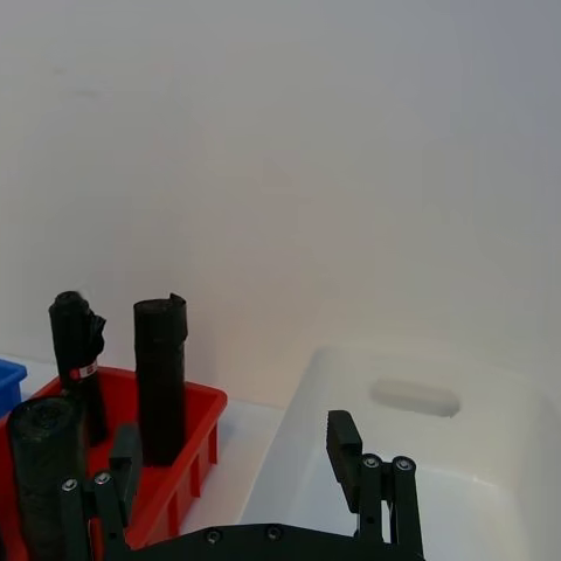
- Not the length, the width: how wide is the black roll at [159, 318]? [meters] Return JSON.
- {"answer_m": 0.042}
